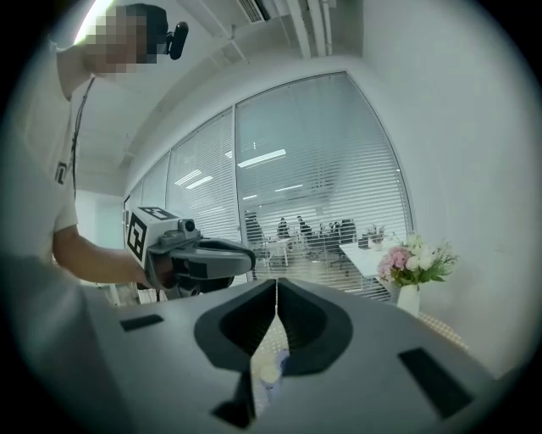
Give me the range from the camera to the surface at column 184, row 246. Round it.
The depth is 6 inches.
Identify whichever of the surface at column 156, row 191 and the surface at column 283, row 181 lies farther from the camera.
The surface at column 156, row 191 is further away.
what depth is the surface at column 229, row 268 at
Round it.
About 5 inches from the camera.
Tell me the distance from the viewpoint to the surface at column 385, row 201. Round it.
The camera is 25 inches from the surface at column 385, row 201.
